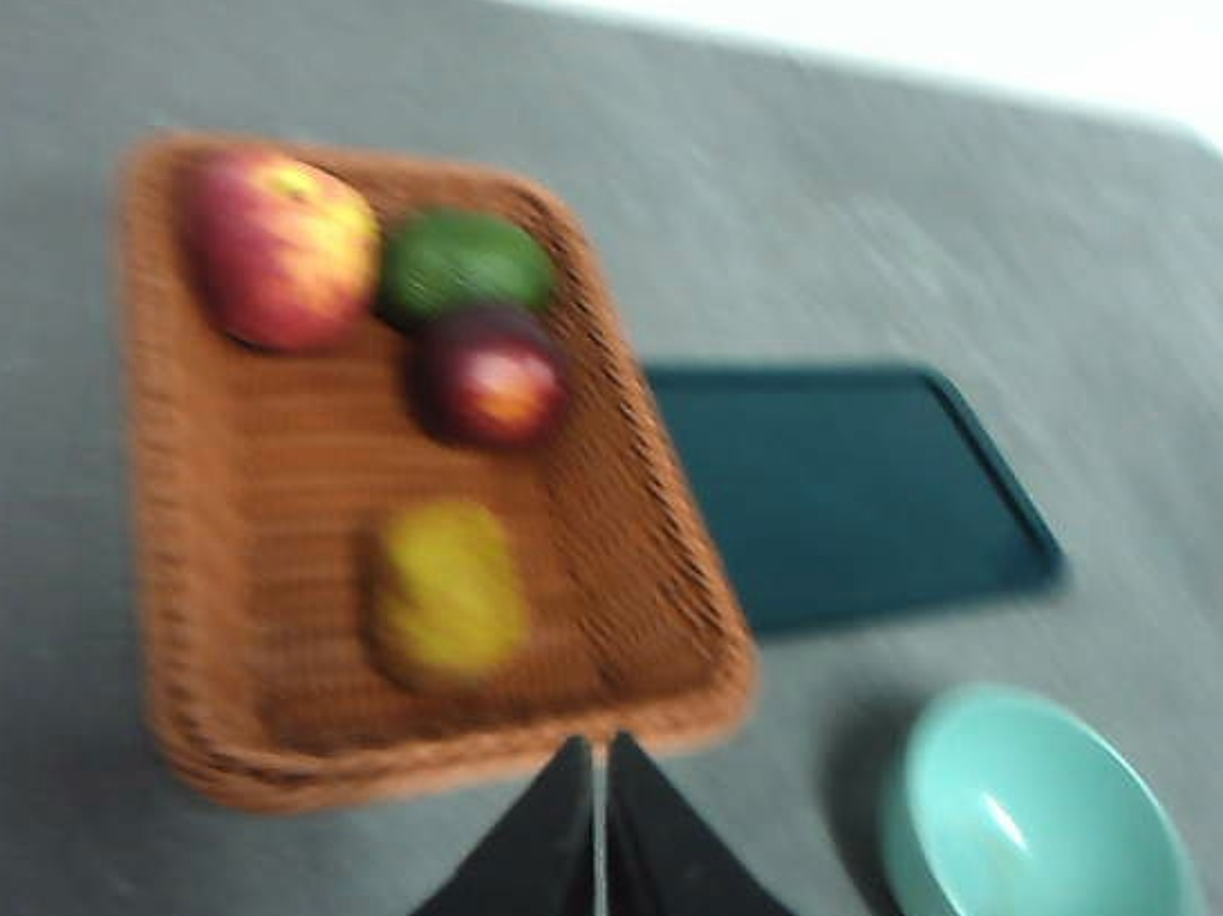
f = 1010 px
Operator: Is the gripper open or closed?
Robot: The gripper is almost fully closed.
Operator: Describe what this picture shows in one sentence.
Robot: A blurry view over a grey surface shows an orange-brown woven basket with four fruit-like items in it, a dark teal tray, a light turquoise bowl and the black tips of a gripper.
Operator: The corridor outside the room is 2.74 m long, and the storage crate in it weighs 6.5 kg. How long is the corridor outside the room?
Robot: The corridor is 2.74 m long.
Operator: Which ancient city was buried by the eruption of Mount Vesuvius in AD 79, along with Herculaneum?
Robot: Pompeii
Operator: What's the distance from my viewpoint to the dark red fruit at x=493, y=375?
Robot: 15.9 inches.
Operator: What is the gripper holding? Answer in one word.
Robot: Nothing
